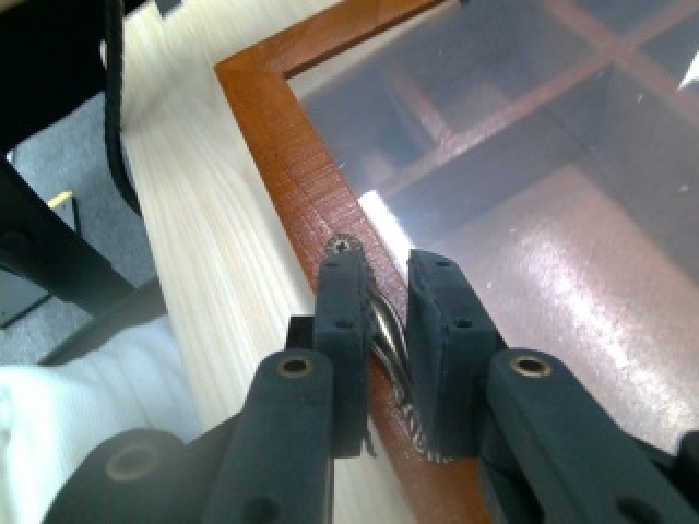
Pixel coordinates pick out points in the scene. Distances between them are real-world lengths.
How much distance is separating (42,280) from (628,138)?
49.5 cm

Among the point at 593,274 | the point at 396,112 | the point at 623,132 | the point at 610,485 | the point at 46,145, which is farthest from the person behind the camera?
the point at 46,145

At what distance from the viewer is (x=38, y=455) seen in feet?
0.906

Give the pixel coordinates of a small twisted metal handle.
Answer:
(385, 324)

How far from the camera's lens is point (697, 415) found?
11.2cm

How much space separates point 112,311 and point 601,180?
0.430m

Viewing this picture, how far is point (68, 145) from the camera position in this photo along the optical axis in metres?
1.718

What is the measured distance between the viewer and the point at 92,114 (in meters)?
1.739

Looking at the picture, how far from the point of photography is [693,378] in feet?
0.391

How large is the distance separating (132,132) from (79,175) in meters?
1.509

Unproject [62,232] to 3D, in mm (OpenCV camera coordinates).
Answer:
(-265, -27, 432)

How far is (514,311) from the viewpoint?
16.0cm

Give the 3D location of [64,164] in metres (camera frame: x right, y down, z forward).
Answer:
(-1.022, -0.349, 1.678)

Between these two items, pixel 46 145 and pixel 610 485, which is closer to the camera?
pixel 610 485

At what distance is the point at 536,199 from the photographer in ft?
0.585

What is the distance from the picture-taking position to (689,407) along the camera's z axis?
0.114 metres

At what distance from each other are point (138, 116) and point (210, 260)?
0.151 metres

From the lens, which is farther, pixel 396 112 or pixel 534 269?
pixel 396 112
